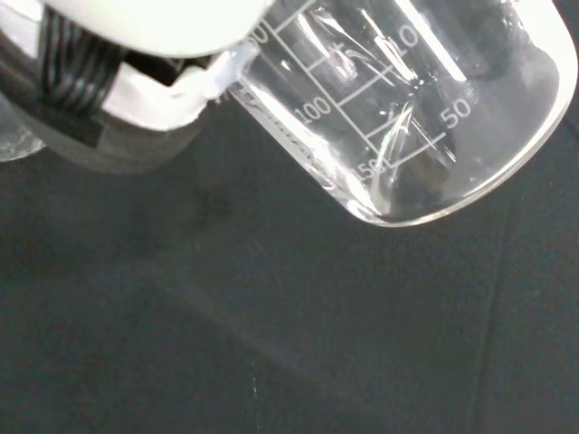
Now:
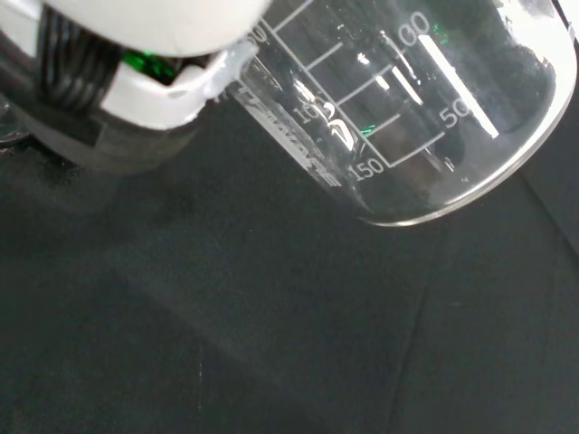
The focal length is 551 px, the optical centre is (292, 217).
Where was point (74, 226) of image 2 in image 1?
[103, 239]
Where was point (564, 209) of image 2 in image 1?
out of view
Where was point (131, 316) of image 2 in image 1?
[173, 331]
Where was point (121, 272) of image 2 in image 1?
[158, 285]
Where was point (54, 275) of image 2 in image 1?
[86, 293]
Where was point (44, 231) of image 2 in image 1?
[72, 248]
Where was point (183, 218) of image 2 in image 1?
[220, 222]
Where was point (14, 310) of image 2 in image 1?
[46, 334]
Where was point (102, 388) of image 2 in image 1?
[148, 412]
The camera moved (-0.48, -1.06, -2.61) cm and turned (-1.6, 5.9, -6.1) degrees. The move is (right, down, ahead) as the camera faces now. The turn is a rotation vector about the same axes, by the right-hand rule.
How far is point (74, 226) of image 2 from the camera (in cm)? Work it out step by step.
In image 1: (103, 239)
Lens distortion: small
Corrected for the turn = (103, 239) rotated by (1.6, -5.9, 6.1) degrees = (37, 200)
Disparity in x = 37 − 74 = -37 px
Pixels from centre = 37 − 292 = -255 px
Depth = (focal length × move right − pixels from centre × move ahead) ÷ disparity = (551 × (-0.48) − (-255) × (-2.61)) ÷ (-37) = (-264.48 − 665.55) ÷ (-37) = -930.03 ÷ (-37) = 25.1 cm
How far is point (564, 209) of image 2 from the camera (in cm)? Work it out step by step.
In image 1: out of view, so can't triangulate
Estimated depth ≈ 67.2 cm
